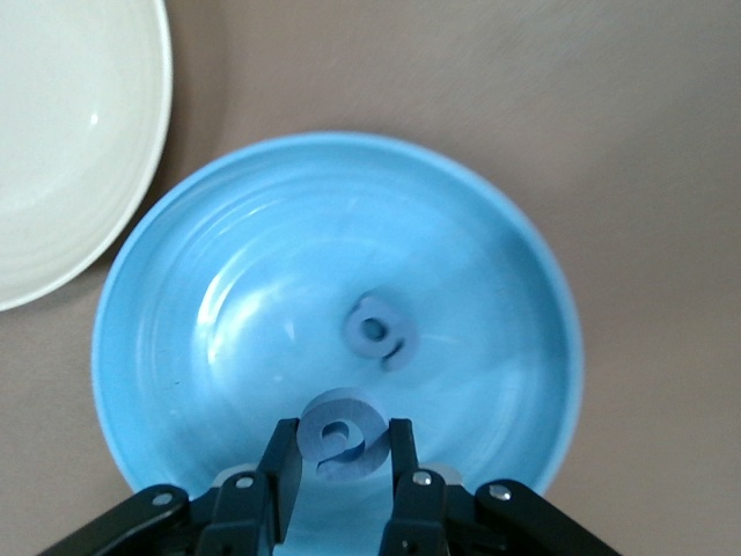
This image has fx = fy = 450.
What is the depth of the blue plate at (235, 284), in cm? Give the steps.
True span ~ 19.0 cm
Edge pixels: (96, 317), (573, 309)
Apparent span = sqrt((573 - 96)**2 + (317 - 309)**2) = 477 px
Distance from the camera = focal length * true span / apparent span = 450 * 19.0 / 477 = 17.9 cm
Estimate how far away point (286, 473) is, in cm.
13.2
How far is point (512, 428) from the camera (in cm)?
20.0
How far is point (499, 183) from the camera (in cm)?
19.5
